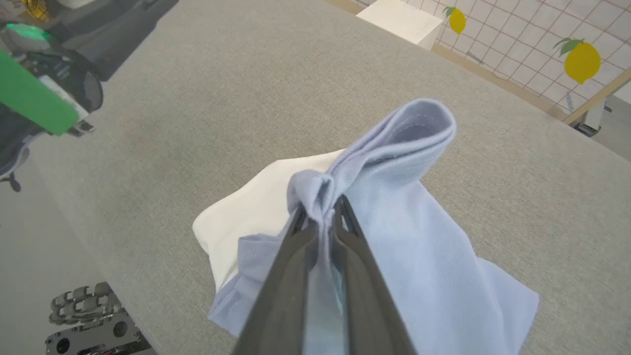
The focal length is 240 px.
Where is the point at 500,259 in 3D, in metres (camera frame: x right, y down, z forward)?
(0.170, 0.078, 0.222)

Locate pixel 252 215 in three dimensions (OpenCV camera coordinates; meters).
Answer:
(-0.063, 0.040, 0.244)

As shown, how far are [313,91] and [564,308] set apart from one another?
33.6 centimetres

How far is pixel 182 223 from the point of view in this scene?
249 mm

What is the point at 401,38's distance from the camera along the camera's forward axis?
1.246 feet

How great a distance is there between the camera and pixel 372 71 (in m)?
0.33

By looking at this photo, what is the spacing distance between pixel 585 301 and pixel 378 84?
30.5 cm

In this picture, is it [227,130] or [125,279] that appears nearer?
[125,279]

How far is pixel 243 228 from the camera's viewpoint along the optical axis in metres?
0.24

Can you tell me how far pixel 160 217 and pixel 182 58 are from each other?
238mm

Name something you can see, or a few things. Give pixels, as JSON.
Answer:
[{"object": "garment", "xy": [419, 237]}]

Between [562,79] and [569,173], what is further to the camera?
[562,79]

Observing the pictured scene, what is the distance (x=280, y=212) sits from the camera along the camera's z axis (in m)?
0.24

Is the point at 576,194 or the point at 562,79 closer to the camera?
the point at 576,194

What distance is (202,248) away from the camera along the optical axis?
0.780 ft

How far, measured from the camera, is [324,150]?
0.27m

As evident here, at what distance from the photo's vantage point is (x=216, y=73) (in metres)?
0.34

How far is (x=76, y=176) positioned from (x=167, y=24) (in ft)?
0.92
